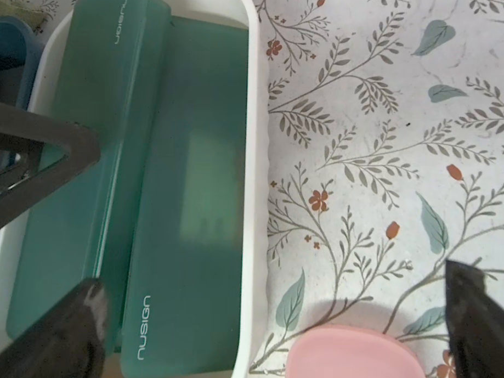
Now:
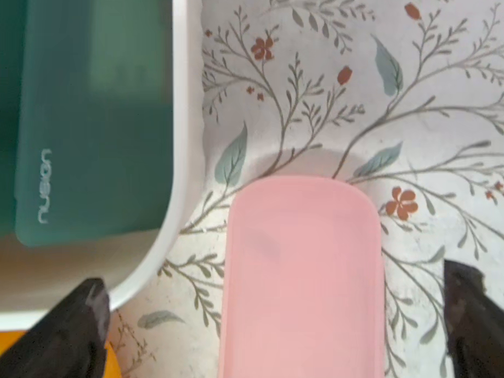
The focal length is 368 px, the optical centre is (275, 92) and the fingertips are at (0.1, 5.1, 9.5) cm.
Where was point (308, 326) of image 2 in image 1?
out of view
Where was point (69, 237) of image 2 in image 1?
[160, 374]
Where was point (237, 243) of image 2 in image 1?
out of view
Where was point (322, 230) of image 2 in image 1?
out of view
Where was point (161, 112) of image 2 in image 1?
[233, 258]
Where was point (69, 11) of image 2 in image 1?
[170, 174]
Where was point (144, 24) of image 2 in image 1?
[223, 183]
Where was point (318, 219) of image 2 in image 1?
[369, 376]
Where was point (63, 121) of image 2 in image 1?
[160, 268]
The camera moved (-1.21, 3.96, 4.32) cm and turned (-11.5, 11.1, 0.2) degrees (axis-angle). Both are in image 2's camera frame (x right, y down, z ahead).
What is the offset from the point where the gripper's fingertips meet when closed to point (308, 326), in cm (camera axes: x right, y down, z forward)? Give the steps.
Same point in image 1: out of view, so can't triangulate
Depth by eye: about 18.3 cm
Right of the camera: about 1.6 cm
Down from the camera: about 10.8 cm
From the fingertips = (right, down, depth) - fingertips = (1.6, 10.8, 18.3) - (0.1, 5.1, 9.5) = (1.5, 5.7, 8.8) cm
Between the fingers? no
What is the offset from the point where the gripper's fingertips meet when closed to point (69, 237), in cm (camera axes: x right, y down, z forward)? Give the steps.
Same point in image 1: (160, 374)
Lens distortion: small, but non-square pixels can throw off triangulation
Depth by eye: about 15.0 cm
Right of the camera: about -8.4 cm
Down from the camera: about 5.5 cm
From the fingertips = (right, down, depth) - fingertips = (-8.4, 5.5, 15.0) - (0.1, 5.1, 9.5) = (-8.5, 0.4, 5.5) cm
Between the fingers? no
